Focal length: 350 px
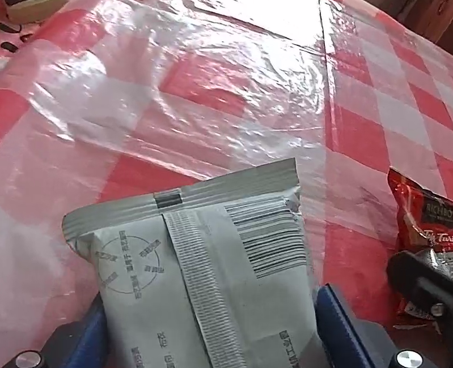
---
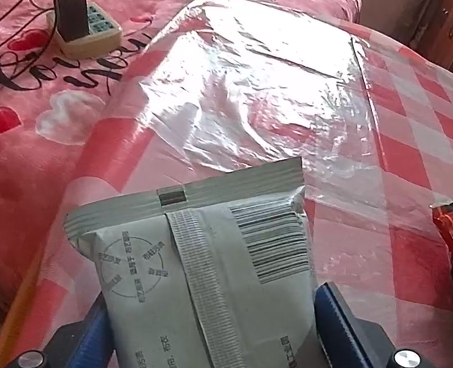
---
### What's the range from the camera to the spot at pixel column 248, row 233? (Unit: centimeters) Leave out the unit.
11.5

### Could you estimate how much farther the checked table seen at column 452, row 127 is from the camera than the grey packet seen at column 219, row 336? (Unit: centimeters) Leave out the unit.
26.2

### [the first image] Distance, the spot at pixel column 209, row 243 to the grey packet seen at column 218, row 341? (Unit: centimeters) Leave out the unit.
3.2

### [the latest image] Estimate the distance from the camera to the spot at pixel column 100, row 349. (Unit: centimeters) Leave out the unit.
8.7

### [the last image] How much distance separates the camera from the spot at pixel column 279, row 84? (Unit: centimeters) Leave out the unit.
30.9

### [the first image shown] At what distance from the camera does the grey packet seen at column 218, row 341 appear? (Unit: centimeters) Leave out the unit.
9.5

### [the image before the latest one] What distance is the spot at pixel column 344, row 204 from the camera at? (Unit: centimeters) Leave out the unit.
18.8

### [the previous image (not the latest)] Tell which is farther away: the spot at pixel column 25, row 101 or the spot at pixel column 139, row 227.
spot at pixel column 25, row 101

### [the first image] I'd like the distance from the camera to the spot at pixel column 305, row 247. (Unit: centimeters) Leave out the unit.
11.6

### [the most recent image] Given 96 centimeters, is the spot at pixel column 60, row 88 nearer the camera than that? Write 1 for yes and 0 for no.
1

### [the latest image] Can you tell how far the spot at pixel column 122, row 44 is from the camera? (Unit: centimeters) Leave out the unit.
50.7

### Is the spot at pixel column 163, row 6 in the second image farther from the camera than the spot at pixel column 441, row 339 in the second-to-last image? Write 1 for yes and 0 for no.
1

